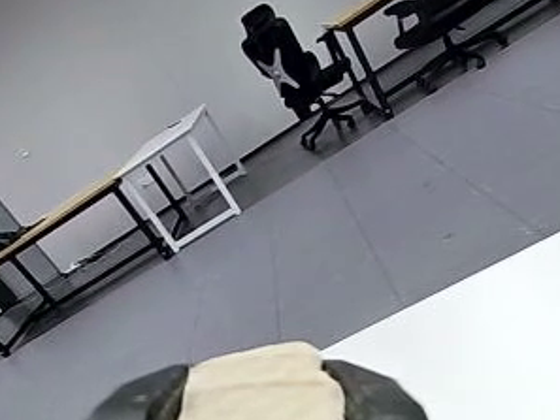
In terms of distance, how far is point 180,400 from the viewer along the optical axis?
7.9cm

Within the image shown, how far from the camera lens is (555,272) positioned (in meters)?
0.430

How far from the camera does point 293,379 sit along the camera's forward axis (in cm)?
8.3

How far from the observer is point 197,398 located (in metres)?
0.080

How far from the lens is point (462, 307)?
1.474 ft

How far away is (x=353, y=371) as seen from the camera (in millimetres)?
86
